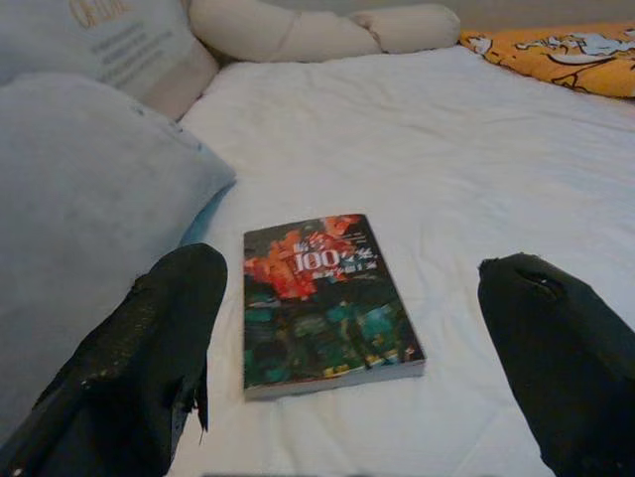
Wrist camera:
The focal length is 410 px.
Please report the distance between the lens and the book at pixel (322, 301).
37.7 centimeters
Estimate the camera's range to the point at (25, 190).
28.5 centimeters
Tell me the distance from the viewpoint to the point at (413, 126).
73.7 centimeters
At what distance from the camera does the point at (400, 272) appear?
42.2 centimeters
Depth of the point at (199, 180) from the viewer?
45.8 centimeters
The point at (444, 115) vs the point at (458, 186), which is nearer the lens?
the point at (458, 186)
